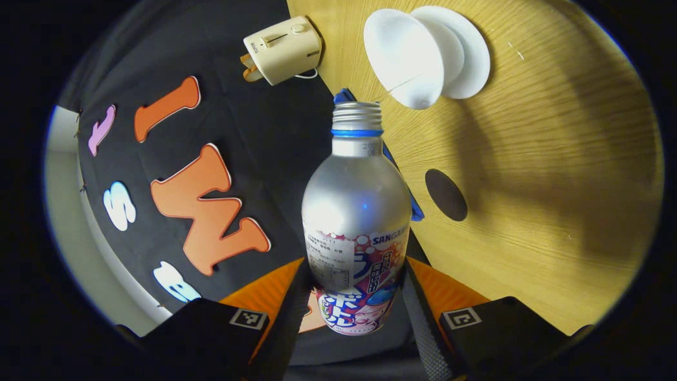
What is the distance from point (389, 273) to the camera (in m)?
0.106

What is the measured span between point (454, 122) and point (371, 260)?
0.155 meters

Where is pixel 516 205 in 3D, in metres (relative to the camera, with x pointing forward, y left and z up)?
(0.130, -0.152, -0.018)

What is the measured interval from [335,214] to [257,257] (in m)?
0.494

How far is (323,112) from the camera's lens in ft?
1.682

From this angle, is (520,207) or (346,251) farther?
(520,207)

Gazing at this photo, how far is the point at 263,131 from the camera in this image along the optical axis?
0.500m

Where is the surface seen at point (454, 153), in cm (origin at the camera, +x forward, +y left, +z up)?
(19.0, -12.1, 4.2)

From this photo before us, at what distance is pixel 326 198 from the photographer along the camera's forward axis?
0.095 metres

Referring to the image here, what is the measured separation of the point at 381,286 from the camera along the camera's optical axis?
0.353ft

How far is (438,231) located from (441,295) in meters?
0.321

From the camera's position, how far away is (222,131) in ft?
1.636

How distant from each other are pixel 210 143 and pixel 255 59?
291mm

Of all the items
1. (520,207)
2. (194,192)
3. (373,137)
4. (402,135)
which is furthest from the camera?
(194,192)

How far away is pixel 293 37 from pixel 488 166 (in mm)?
408

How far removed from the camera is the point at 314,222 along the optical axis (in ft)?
0.328

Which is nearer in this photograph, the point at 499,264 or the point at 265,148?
the point at 499,264

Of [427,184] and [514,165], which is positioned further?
[427,184]

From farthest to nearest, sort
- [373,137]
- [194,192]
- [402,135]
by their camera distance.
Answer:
[194,192], [402,135], [373,137]

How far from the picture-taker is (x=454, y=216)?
0.265 meters

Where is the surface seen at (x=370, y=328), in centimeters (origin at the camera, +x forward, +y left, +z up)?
(12.4, -2.2, -12.0)

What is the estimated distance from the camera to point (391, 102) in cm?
25.4

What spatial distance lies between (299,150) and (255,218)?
22.4cm
